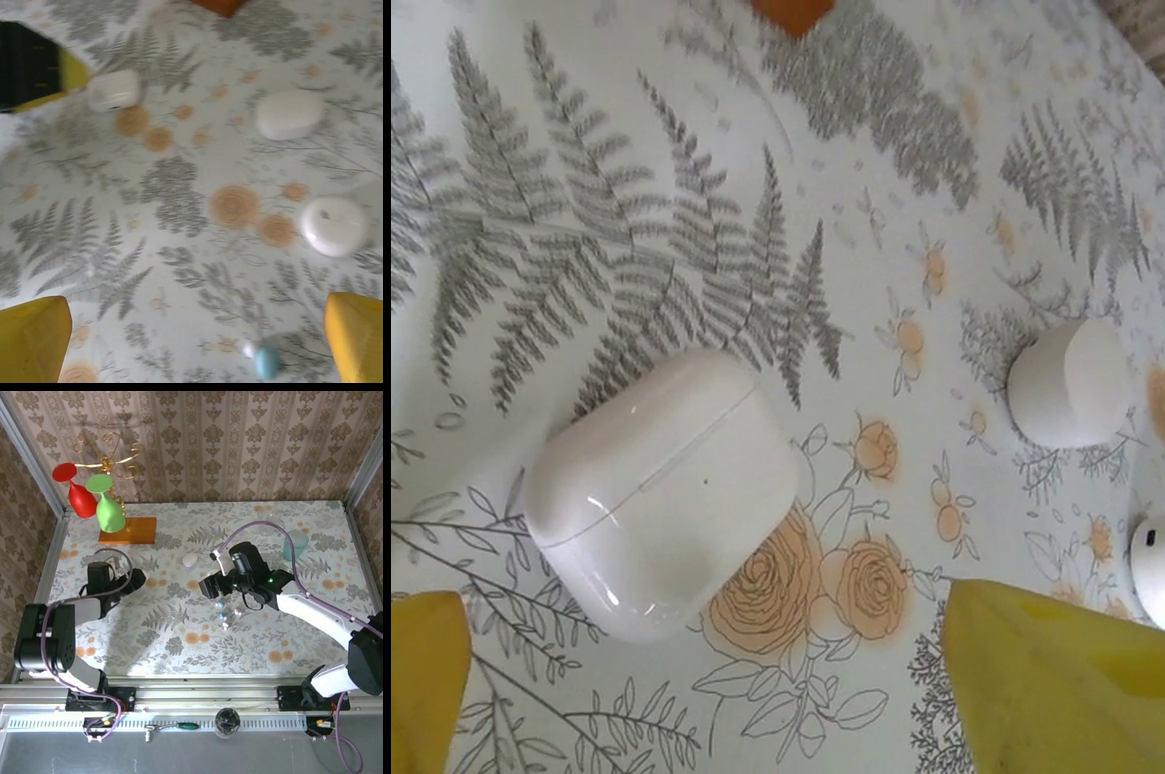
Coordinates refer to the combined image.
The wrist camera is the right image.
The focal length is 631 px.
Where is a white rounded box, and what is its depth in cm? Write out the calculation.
Position in the image: (662, 494)
Edges: (605, 403), (729, 577)
Size in pixels = sqrt((729 - 605)**2 + (577 - 403)**2) = 214 px
Physical size ~ 4.3 cm
Depth = focal length * physical size / size in pixels = 631 * 4.3 / 214 = 12.7 cm
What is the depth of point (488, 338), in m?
0.127
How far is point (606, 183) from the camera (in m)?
0.151
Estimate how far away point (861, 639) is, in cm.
16.8
